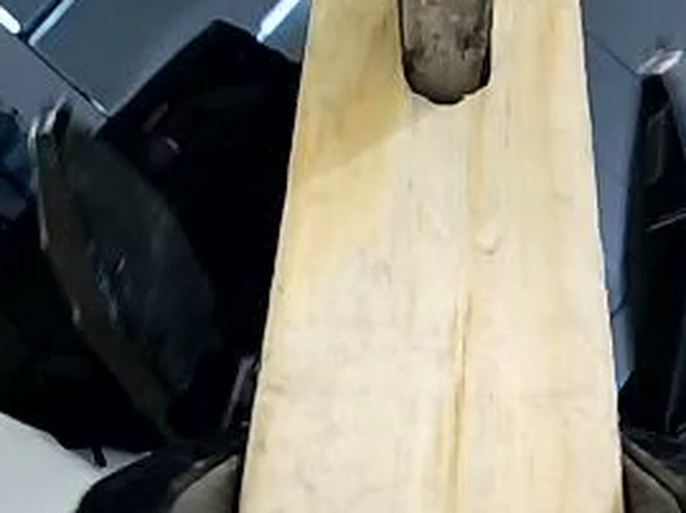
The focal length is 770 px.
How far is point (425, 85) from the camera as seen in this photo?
0.11 m

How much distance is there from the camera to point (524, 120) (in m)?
0.11

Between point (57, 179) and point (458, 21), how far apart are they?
0.184 ft

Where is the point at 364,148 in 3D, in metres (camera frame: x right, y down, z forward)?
(0.003, -0.014, 0.105)

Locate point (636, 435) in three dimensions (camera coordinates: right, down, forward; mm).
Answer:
(34, 20, 83)

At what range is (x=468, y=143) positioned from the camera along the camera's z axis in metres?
0.10

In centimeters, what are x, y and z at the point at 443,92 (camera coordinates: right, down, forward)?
(1.4, -2.2, 10.9)

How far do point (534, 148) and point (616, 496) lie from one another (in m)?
0.05

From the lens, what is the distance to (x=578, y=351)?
84 millimetres

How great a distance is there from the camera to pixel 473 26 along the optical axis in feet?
0.35

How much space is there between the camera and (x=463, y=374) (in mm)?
85

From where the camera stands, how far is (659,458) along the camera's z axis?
0.07 meters

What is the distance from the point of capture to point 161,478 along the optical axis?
3.02 inches

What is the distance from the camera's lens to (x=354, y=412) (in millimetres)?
82
